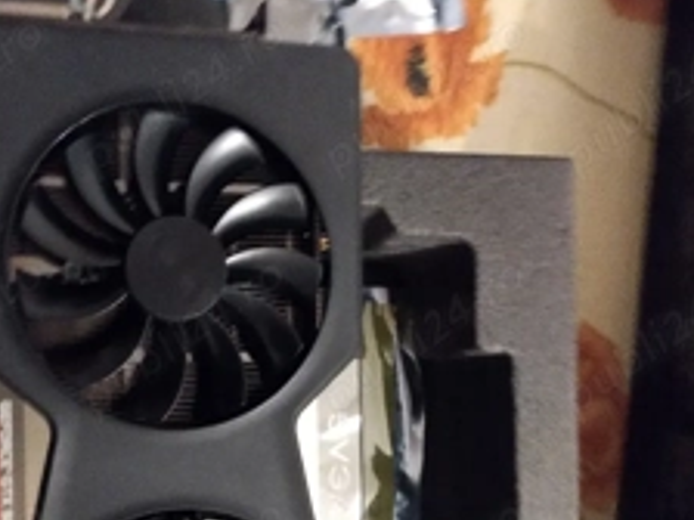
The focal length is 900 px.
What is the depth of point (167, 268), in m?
0.239
